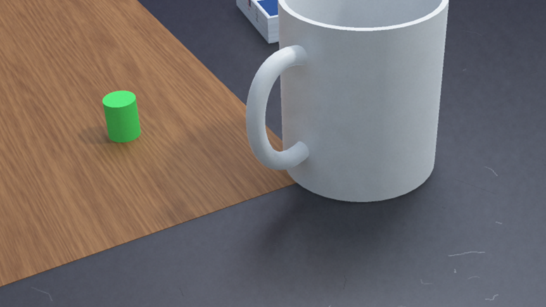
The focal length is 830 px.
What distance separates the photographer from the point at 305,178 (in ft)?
1.526

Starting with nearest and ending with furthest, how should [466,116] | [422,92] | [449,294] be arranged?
[449,294]
[422,92]
[466,116]

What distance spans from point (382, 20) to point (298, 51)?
9.1 centimetres

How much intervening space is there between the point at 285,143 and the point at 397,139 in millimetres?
69

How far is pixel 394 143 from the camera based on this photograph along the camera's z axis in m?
0.438

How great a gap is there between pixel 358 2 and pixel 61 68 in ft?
0.772

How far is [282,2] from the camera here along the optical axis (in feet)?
1.409

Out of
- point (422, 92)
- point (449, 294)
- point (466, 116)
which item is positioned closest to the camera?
point (449, 294)

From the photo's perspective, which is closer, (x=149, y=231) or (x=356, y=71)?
(x=356, y=71)

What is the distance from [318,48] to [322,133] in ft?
0.164

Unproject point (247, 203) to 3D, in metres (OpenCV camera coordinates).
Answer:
(-0.014, 0.028, 0.460)

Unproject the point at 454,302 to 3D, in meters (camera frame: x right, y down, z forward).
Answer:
(0.086, 0.070, 0.391)

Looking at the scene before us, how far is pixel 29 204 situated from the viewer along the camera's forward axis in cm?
46.6

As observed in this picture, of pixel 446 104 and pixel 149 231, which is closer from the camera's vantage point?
pixel 149 231

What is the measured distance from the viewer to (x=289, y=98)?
44.8cm

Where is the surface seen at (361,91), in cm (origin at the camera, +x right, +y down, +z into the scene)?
(4.5, -3.1, 41.8)

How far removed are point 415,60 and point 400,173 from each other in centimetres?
6.8

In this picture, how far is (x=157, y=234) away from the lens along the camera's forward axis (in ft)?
1.446

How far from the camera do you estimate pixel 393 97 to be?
16.61 inches

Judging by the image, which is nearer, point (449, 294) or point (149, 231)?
point (449, 294)

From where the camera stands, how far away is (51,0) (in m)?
0.703

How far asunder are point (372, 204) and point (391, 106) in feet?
0.200

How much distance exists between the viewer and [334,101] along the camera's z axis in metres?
0.425
